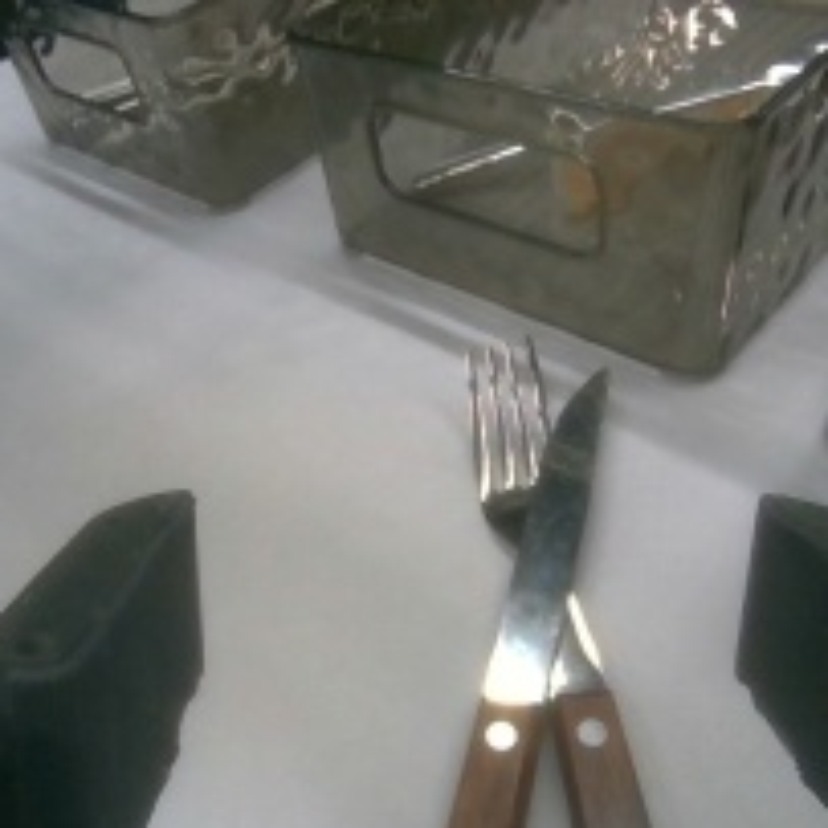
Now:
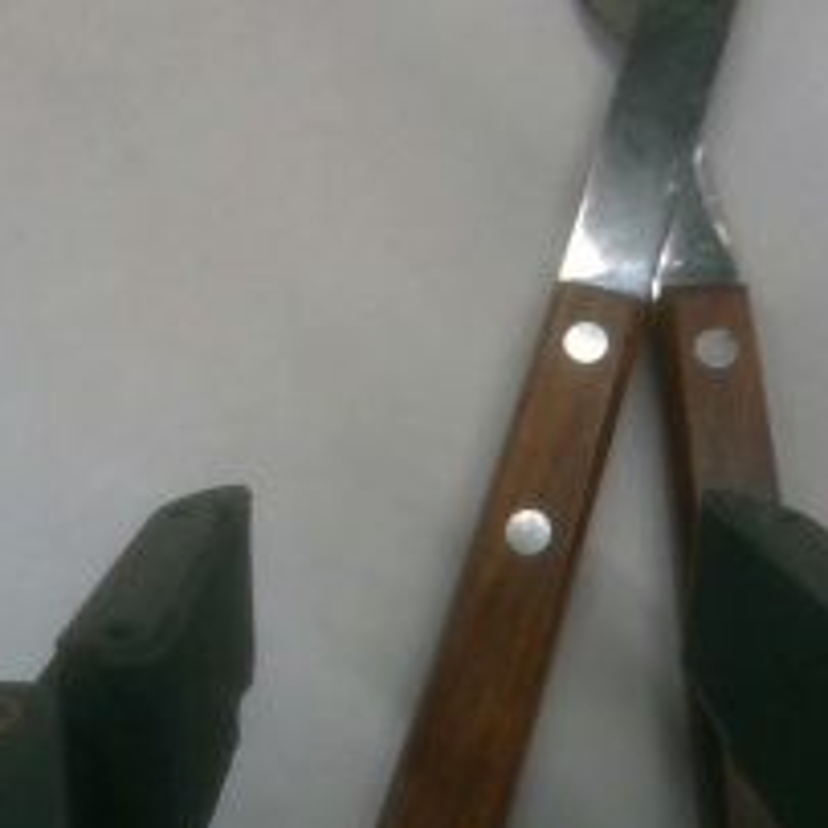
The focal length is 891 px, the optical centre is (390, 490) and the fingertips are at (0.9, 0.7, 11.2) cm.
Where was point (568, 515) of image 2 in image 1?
out of view
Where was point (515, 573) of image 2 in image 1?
out of view
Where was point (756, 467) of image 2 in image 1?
[631, 813]
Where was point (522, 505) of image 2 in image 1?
out of view
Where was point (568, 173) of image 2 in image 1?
[489, 629]
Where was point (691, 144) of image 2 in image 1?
[565, 604]
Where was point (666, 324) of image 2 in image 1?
[559, 720]
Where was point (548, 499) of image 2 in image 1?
out of view
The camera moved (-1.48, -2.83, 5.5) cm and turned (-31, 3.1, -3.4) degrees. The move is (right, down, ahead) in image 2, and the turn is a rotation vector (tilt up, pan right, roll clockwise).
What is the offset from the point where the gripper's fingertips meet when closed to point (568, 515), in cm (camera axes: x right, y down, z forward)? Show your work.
Match in image 1: out of view, so can't triangulate
Estimated depth ≈ 11.8 cm
Right of the camera = (x − centre x) × depth / focal length = (568 − 390) × 11.8 / 891 = 2.4 cm
Down from the camera = (y − centre y) × depth / focal length = (515 − 490) × 11.8 / 891 = 0.3 cm
Offset = (right, down, depth) − fingertips = (2.4, 0.3, 11.8) − (0.9, 0.7, 11.2) = (1.5, -0.4, 0.6) cm
Between the fingers? maybe
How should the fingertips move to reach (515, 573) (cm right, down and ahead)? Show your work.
Match in image 1: out of view, so can't triangulate
Estimated depth ≈ 11.8 cm
Right of the camera = (x − centre x) × depth / focal length = (515 − 390) × 11.8 / 891 = 1.7 cm
Down from the camera = (y − centre y) × depth / focal length = (573 − 490) × 11.8 / 891 = 1.1 cm
Offset = (right, down, depth) − fingertips = (1.7, 1.1, 11.8) − (0.9, 0.7, 11.2) = (0.8, 0.4, 0.6) cm
Between the fingers? yes
